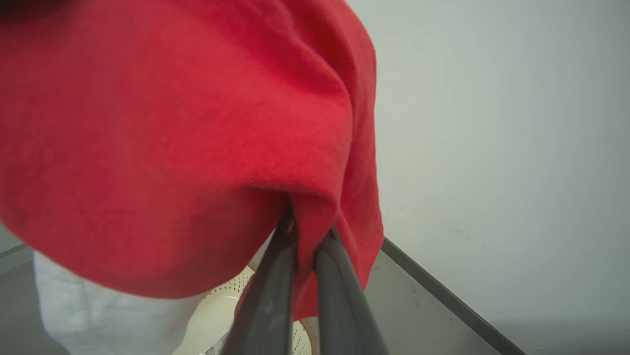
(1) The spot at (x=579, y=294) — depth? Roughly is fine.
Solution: 14 inches.
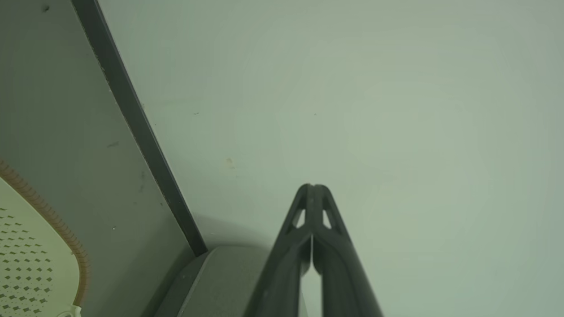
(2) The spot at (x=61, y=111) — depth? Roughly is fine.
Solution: 21 inches.
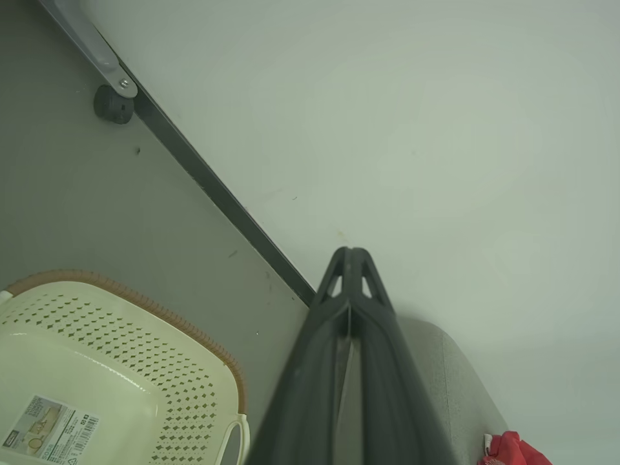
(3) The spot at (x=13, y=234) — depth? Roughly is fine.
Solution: 17 inches.
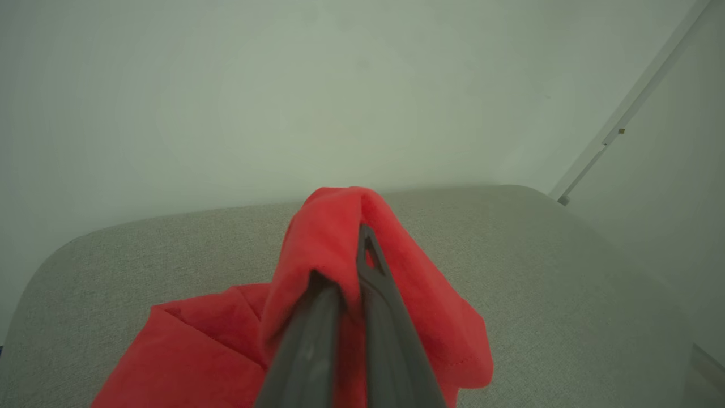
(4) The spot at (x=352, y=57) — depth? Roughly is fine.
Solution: 14 inches.
